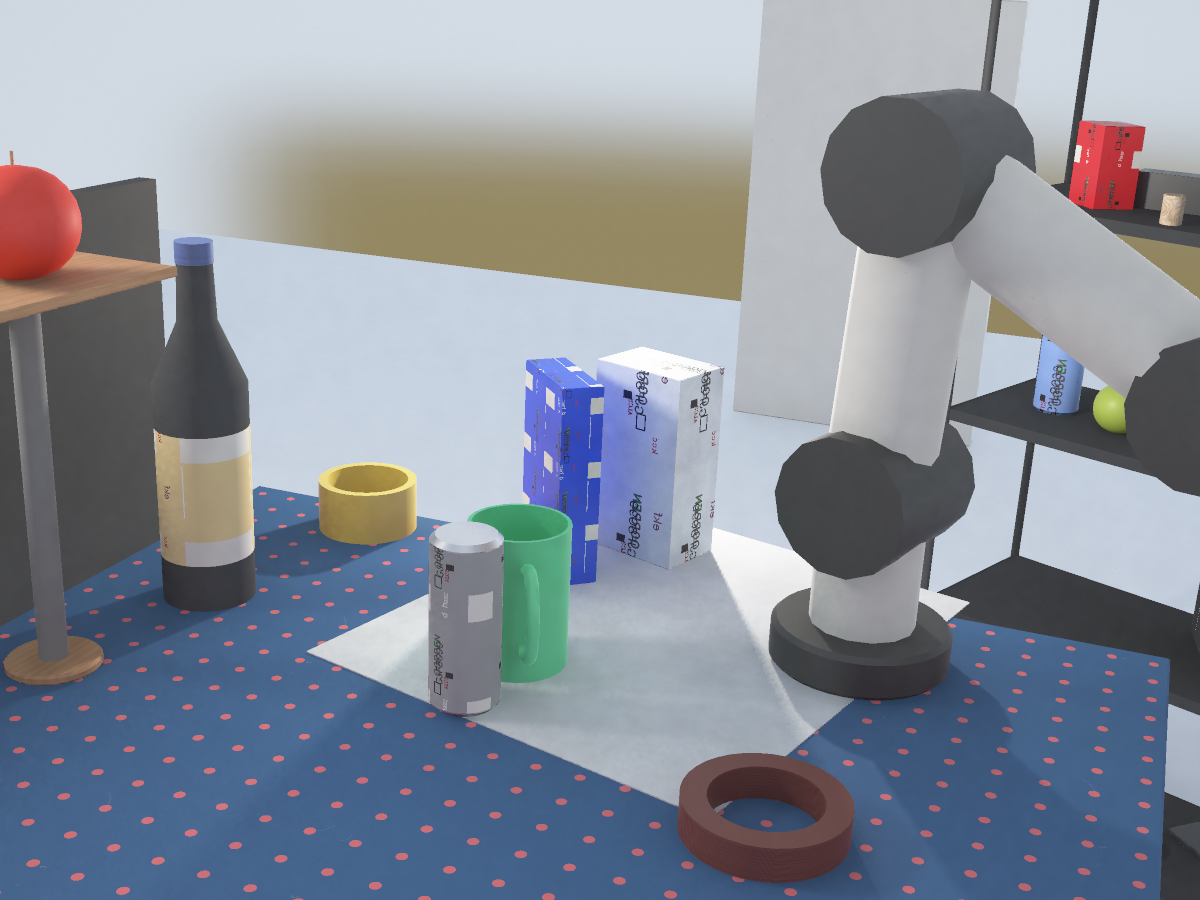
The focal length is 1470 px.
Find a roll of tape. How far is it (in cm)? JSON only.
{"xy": [367, 509], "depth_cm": 134.7}
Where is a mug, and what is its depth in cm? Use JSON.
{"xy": [533, 588], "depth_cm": 105.8}
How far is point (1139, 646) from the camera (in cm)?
220.7
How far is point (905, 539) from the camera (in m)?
1.065
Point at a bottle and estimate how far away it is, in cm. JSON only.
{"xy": [202, 449], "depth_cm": 116.4}
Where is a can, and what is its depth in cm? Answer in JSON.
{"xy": [465, 618], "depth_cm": 103.1}
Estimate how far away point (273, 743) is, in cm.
101.7
